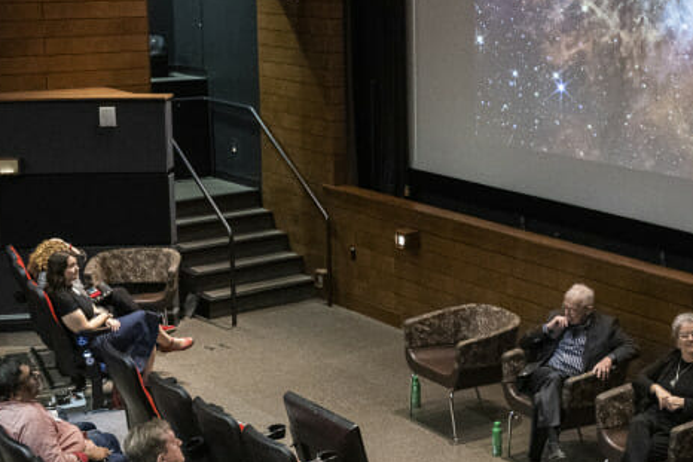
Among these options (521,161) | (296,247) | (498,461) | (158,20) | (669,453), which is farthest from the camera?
(158,20)

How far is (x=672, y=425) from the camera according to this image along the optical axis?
7.21 meters

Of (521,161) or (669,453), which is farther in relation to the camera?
(521,161)

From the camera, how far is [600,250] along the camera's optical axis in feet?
30.3

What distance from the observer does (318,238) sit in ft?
38.6

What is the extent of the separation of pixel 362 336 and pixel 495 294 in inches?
53.6

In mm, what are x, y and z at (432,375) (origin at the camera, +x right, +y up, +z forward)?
(507, -855, 8616)

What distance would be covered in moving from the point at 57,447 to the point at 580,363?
2.89 m

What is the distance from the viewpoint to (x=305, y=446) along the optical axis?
22.3 feet

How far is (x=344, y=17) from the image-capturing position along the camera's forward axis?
1133cm

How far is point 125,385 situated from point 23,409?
1.14 m

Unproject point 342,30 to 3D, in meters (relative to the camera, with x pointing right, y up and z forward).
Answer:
(-0.02, 1.54, 11.36)

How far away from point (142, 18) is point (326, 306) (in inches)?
110

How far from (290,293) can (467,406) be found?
2.92 meters

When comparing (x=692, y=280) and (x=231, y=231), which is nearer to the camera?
(x=692, y=280)

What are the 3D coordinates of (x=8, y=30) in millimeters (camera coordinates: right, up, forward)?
(-2604, 1544, 11620)

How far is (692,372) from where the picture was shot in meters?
7.29

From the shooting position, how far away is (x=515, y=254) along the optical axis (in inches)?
377

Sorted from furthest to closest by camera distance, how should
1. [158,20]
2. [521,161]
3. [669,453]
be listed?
[158,20], [521,161], [669,453]

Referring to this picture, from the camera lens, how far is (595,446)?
27.2 feet

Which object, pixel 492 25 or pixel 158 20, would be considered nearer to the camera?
pixel 492 25

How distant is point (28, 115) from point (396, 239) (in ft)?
9.46

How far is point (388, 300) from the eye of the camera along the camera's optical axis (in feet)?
36.1
